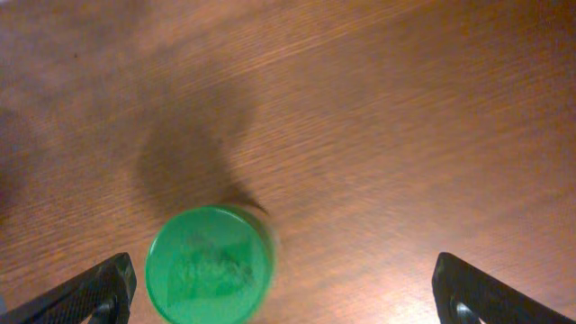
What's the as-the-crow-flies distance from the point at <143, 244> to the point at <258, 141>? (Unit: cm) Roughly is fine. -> 13
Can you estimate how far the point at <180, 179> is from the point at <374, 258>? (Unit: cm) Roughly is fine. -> 17
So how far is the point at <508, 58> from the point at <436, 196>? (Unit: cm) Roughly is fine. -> 13
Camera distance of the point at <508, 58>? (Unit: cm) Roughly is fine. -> 24
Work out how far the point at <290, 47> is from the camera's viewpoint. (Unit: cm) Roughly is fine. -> 25
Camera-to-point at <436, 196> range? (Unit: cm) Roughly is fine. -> 23
